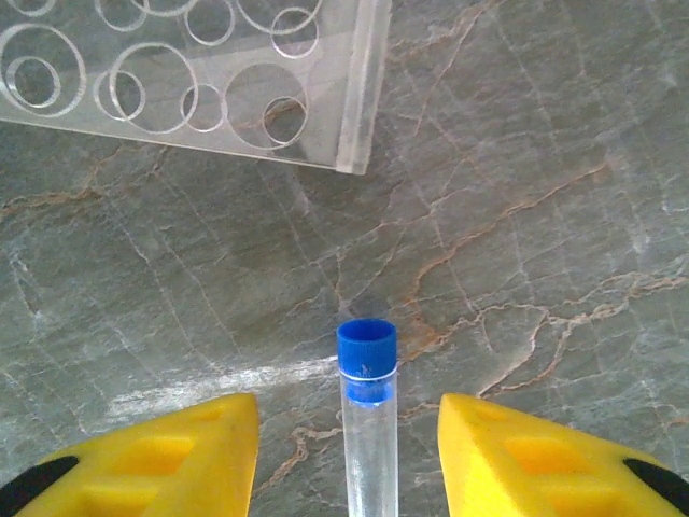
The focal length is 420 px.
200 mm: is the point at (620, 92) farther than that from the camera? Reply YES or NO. NO.
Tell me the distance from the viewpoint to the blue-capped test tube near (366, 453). 126 mm or so.
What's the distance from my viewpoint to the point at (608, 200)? Close to 111 mm.
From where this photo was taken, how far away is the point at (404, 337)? It's about 118 mm away.
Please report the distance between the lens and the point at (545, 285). I'd estimate 116 mm.
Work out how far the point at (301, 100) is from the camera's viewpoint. It's about 98 mm away.
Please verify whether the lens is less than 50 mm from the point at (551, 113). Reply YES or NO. NO.
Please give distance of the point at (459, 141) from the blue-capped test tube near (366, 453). Around 93 mm, point to point.
